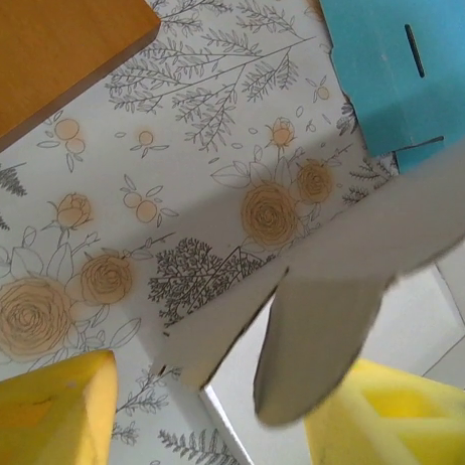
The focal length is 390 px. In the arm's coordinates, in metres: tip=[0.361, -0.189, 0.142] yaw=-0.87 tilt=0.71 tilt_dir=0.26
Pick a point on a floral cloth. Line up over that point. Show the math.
Floral cloth: pixel (215, 150)
Spot straight below the gripper: (127, 327)
Offset right in the picture: about 0.050 m
Offset up in the picture: about 0.103 m
Picture right, in the arm's axes = (cos(yaw), sin(yaw)) = (cos(-0.87), sin(-0.87)) = (0.645, -0.764)
Picture up, in the arm's axes = (-sin(yaw), cos(yaw)) = (0.764, 0.645)
Move = offset right * picture right + offset up * picture up = 0.050 * (0.645, -0.764) + 0.103 * (0.764, 0.645) = (0.111, 0.028) m
Target = tip + move = (0.361, -0.189) + (0.111, 0.028) = (0.472, -0.161) m
Length of the move = sqrt(0.111^2 + 0.028^2) = 0.114 m
Already lined up (within 0.02 m)? 0.114 >= 0.02, so no
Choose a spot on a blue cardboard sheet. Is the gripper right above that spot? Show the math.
Blue cardboard sheet: pixel (433, 97)
Spot straight below the gripper: (127, 327)
Offset right in the picture: about 0.211 m
Offset up in the picture: about 0.154 m
Picture right, in the arm's axes = (cos(yaw), sin(yaw)) = (cos(-0.87), sin(-0.87)) = (0.645, -0.764)
Picture up, in the arm's axes = (-sin(yaw), cos(yaw)) = (0.764, 0.645)
Move = offset right * picture right + offset up * picture up = 0.211 * (0.645, -0.764) + 0.154 * (0.764, 0.645) = (0.254, -0.062) m
Target = tip + move = (0.361, -0.189) + (0.254, -0.062) = (0.615, -0.251) m
Length of the move = sqrt(0.254^2 + (-0.062)^2) = 0.261 m
Lined up (within 0.02 m)? 0.261 >= 0.02, so no
